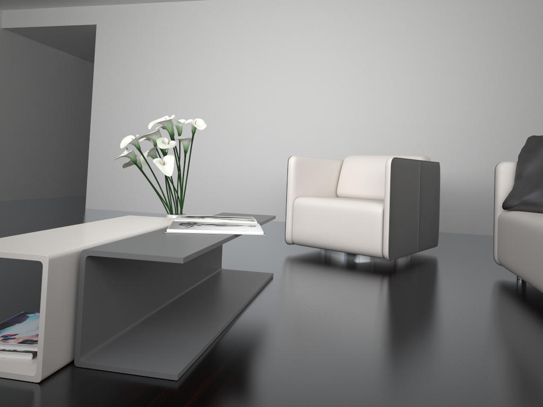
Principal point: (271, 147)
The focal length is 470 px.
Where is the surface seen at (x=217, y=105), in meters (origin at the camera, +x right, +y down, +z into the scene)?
(-0.62, -0.48, 5.33)

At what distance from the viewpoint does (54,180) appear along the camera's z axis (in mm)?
7150

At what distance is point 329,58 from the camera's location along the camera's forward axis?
5.06 metres

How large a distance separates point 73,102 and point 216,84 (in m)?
3.38

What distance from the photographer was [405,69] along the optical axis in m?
4.87

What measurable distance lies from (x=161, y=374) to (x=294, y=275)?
1.33 metres

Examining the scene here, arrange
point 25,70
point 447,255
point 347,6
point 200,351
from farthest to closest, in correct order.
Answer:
point 25,70 > point 347,6 > point 447,255 > point 200,351

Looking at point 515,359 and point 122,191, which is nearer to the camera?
point 515,359

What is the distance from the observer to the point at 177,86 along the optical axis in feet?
17.9

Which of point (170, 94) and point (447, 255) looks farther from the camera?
point (170, 94)

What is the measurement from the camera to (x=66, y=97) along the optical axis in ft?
24.2

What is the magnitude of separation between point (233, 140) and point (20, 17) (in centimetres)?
332

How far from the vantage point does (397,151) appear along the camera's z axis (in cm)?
484

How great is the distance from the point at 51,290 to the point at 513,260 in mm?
2160

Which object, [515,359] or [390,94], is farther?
[390,94]

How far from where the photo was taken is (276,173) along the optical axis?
5.13 metres

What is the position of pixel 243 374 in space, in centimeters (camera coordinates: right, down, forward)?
(-8, 61, 125)

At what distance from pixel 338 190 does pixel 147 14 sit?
3.44 meters

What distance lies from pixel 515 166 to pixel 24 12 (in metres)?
5.96

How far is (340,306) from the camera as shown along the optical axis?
1939 millimetres

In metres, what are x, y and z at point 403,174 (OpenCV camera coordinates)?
(0.81, 0.17, 2.86)

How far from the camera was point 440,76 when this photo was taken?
4780mm

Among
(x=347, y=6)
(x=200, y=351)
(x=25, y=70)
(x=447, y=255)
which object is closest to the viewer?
(x=200, y=351)
